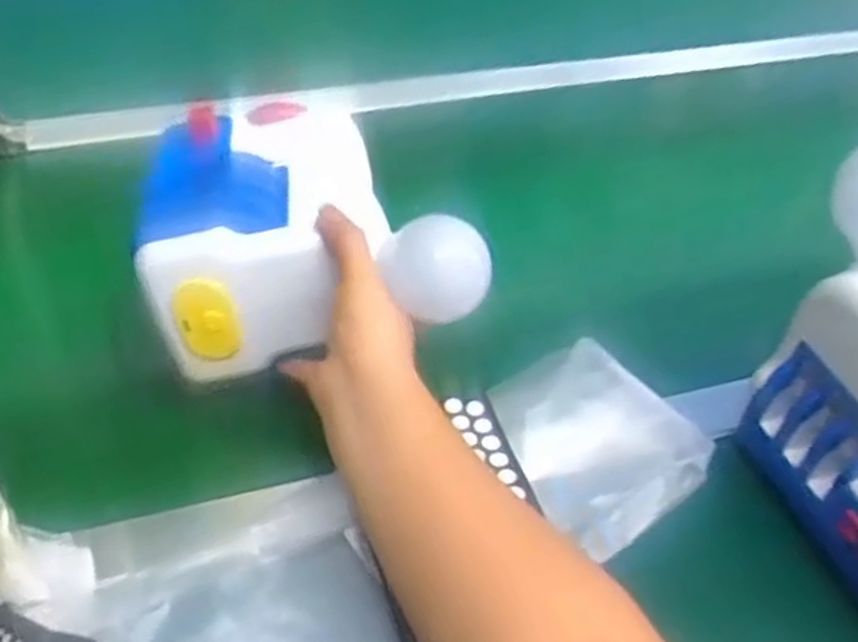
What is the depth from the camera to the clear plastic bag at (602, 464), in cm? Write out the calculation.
Edges: (530, 365), (658, 521)
Real span parallel to the image plane ≈ 12.1 cm
Apparent span = √((658 − 530)² + (521 − 365)²) = 202 px
Focal length ≈ 910 px
Distance = focal length × real span ÷ apparent span = 910 × 12.1 ÷ 202 = 54.5 cm
